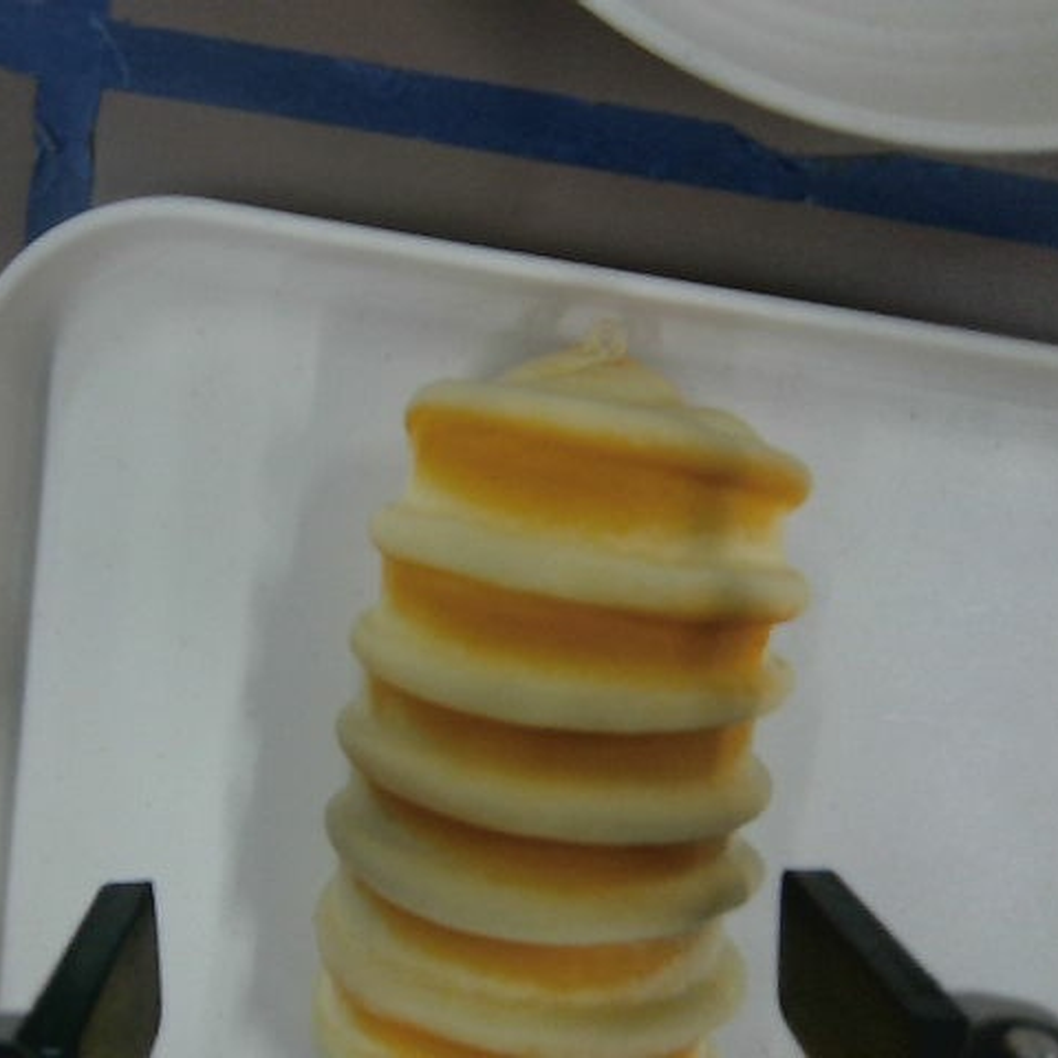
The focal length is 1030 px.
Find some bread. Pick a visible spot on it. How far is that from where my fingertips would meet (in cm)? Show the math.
Where the fingertips would meet: pixel (461, 898), depth ≈ 16.0 cm
Bread: pixel (580, 664), depth ≈ 13.4 cm
Forward = object depth - fingertip depth = 13.4 - 16.0 = -2.6 cm
Right of the fingertips ≈ 1.4 cm
Down from the fingertips ≈ -4.0 cm
Straight-line distance = √(forward² + right² + down²) = √((-2.6)² + 1.4² + (-4.0)²) = 5.0 cm
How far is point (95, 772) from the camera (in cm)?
18.2
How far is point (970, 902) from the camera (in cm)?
18.6
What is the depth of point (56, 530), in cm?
17.2
